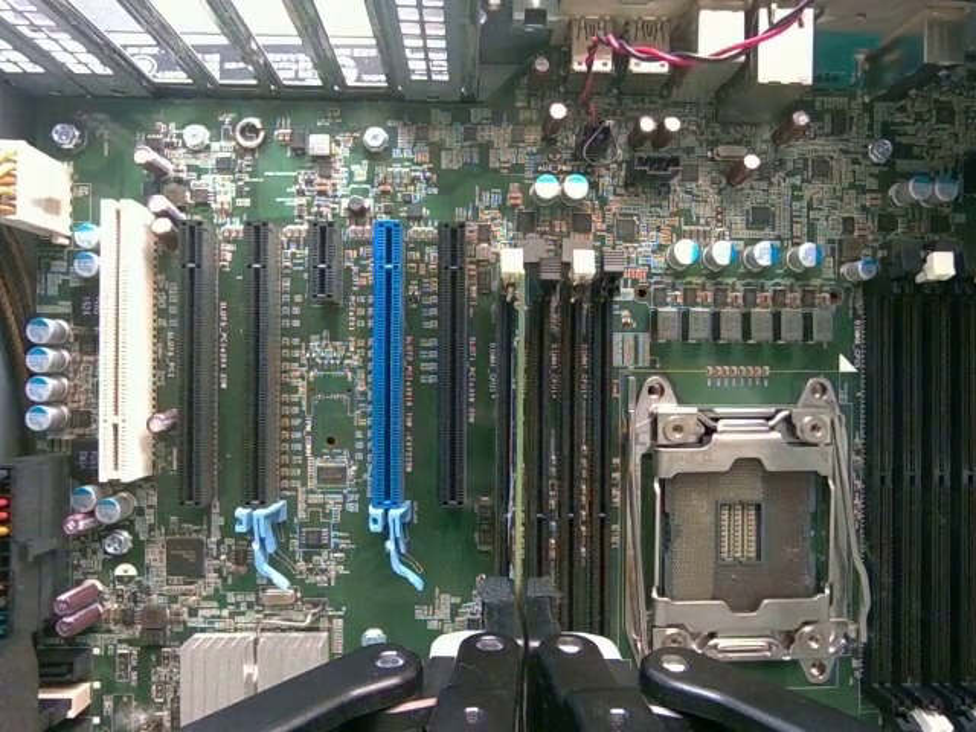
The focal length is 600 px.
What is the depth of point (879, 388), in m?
0.202
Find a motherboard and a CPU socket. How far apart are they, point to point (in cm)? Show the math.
Motherboard: pixel (336, 383), depth ≈ 19.6 cm
CPU socket: pixel (740, 526), depth ≈ 19.8 cm
Difference across the image ≈ 14.2 cm
Depth difference = 19.8 − 19.6 = 0.2 cm
Straight-line distance = √(difference across the image² + depth difference²) = √(14.2² + 0.2²) = 14.2 cm
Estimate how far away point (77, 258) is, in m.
0.186
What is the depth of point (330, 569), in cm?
19.6
